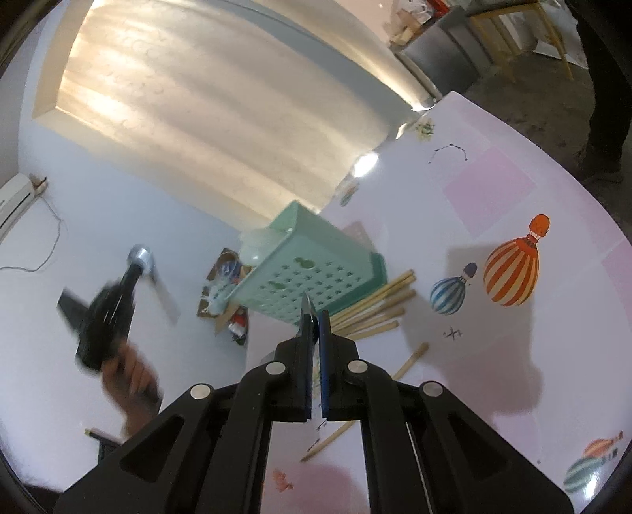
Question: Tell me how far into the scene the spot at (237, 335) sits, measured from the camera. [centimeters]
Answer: 138.1 cm

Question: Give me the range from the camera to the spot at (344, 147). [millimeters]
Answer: 1331 mm

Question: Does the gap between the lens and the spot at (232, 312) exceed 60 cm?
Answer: yes

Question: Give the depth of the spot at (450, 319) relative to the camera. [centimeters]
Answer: 21.4 cm

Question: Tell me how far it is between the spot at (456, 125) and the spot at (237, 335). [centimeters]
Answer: 144.6 cm

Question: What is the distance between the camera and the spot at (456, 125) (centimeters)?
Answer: 28.8 cm

